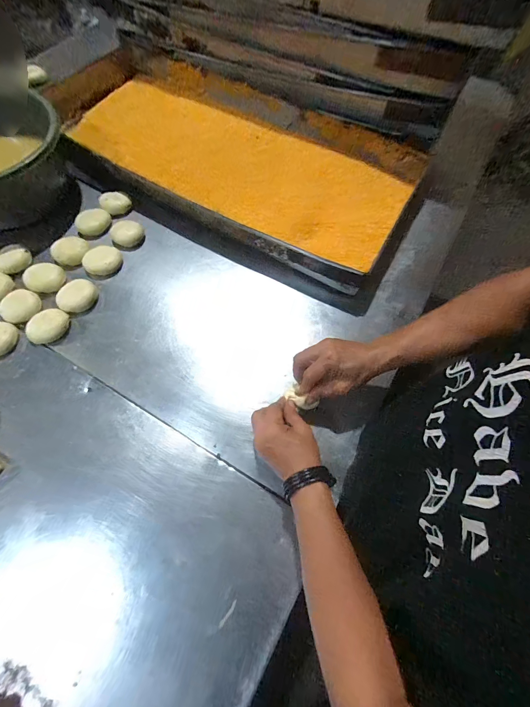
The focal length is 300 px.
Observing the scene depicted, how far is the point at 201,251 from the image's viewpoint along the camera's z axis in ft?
1.90

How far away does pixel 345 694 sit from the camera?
232 millimetres

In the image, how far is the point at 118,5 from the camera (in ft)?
2.24

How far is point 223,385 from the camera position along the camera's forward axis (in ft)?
1.58

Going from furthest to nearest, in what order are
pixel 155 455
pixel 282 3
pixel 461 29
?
pixel 282 3
pixel 461 29
pixel 155 455

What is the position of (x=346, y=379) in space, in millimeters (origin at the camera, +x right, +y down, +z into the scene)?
(107, 34, 394)

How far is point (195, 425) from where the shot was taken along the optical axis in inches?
18.08

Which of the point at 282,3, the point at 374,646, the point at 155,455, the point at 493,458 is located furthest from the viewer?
the point at 282,3

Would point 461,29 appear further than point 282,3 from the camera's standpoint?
No

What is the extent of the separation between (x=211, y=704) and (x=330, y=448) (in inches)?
12.56

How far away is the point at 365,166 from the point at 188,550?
2.600 feet

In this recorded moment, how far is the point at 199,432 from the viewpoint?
1.495ft

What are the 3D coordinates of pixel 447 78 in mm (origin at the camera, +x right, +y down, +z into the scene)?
(347, -523, 570)

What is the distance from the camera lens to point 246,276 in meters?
0.57

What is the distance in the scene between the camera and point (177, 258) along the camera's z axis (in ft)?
1.88

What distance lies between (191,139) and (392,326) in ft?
1.93

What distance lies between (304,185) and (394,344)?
433 millimetres

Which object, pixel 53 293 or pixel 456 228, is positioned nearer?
pixel 53 293

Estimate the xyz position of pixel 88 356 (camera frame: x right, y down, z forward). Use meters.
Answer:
(-0.291, 0.004, 0.494)

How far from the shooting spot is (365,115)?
2.097 ft

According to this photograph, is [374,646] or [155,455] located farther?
[155,455]

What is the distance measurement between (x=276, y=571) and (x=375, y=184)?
736mm

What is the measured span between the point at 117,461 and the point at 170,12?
93.2 centimetres
